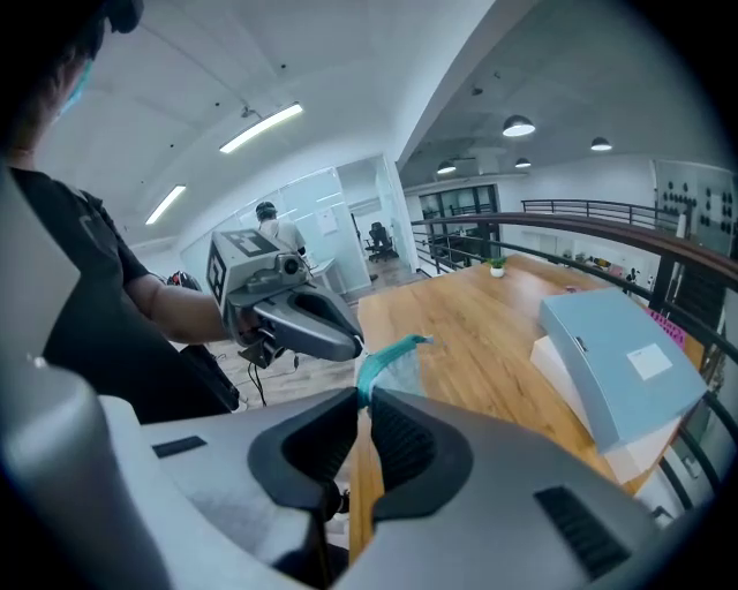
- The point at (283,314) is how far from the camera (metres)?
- 0.149 m
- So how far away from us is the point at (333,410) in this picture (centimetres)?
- 8.0 cm
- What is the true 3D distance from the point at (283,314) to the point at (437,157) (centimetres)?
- 612.8 cm
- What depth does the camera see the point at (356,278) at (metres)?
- 3.448 m
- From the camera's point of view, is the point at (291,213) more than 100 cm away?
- yes
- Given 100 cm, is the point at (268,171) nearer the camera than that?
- no
